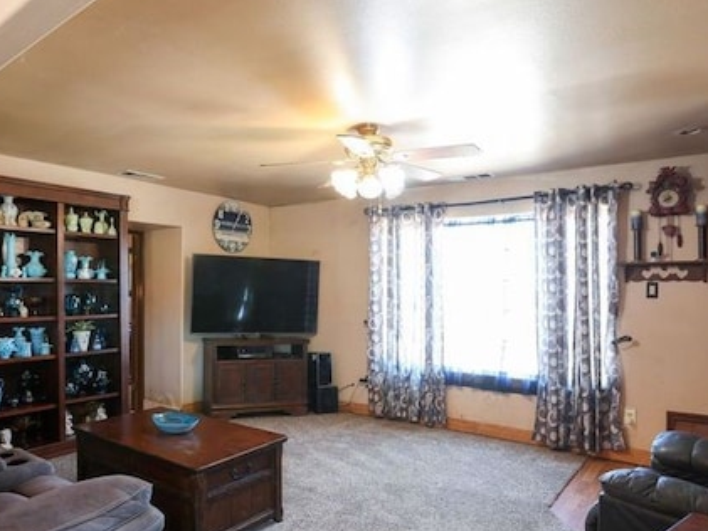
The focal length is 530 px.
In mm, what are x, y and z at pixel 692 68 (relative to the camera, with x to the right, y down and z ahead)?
(1471, -866, 2496)

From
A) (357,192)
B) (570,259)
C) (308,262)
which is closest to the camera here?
(357,192)

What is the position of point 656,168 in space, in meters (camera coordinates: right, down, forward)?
(2.27, -0.73, 4.26)

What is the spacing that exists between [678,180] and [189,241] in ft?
14.0

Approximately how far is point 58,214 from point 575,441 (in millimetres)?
4451

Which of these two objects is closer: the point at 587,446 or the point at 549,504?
the point at 549,504

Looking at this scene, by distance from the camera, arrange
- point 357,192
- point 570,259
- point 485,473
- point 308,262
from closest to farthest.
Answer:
1. point 357,192
2. point 485,473
3. point 570,259
4. point 308,262

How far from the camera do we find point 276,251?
623 cm

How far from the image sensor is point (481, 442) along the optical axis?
455 centimetres

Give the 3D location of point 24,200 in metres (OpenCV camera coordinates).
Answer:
(-2.59, -0.51, 3.89)

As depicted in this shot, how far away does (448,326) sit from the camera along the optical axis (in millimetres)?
5054

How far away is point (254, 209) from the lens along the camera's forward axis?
610 cm

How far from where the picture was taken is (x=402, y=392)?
5.17m

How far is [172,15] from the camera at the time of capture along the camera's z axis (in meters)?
1.85

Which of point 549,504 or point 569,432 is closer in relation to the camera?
point 549,504

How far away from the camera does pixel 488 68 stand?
7.95 ft

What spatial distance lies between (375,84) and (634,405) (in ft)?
11.0

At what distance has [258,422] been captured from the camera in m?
4.99

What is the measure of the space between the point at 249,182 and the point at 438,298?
207cm

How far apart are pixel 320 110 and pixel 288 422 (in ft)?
10.5

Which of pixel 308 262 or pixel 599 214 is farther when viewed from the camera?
pixel 308 262

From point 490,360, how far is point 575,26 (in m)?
3.33

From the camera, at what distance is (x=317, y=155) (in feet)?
12.6
